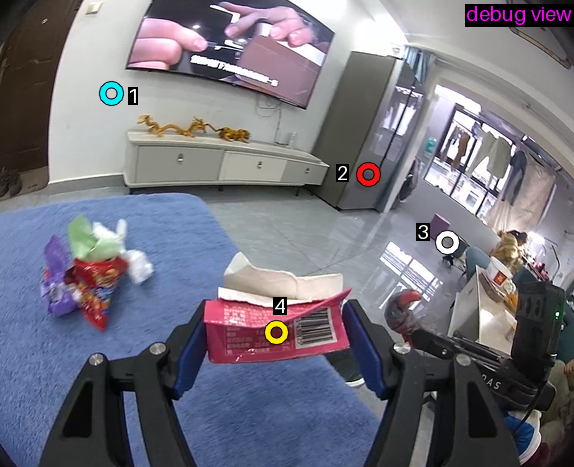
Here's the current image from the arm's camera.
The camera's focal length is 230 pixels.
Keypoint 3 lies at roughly 3.32 m from the camera.
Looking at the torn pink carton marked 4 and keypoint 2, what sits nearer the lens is the torn pink carton marked 4.
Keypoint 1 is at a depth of 0.87 m.
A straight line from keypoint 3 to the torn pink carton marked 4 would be 4.29 m long.
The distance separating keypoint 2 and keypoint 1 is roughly 2.39 m.
